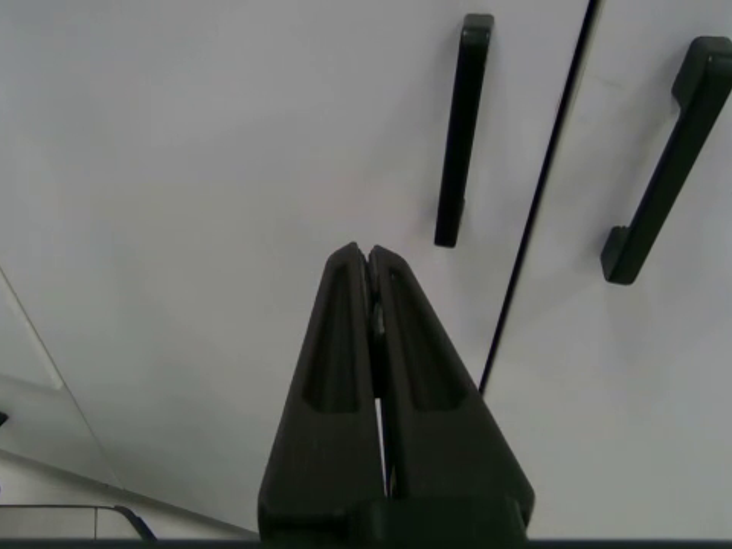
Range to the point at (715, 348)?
11.1 in
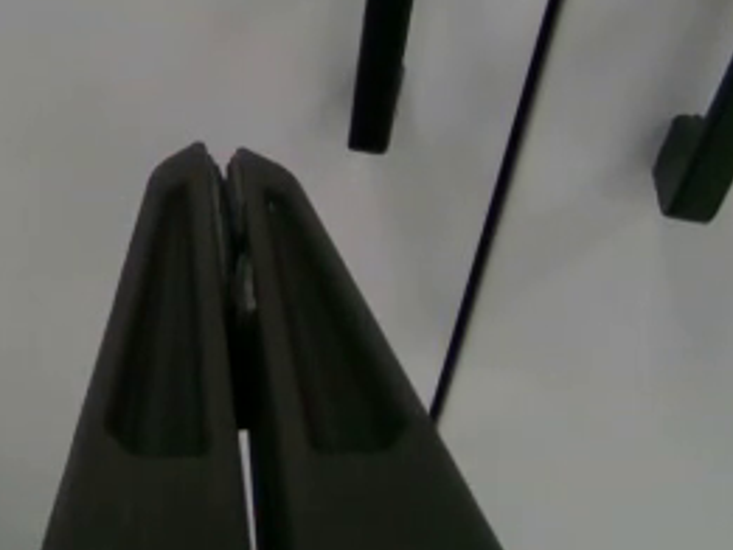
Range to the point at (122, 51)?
10.4 in
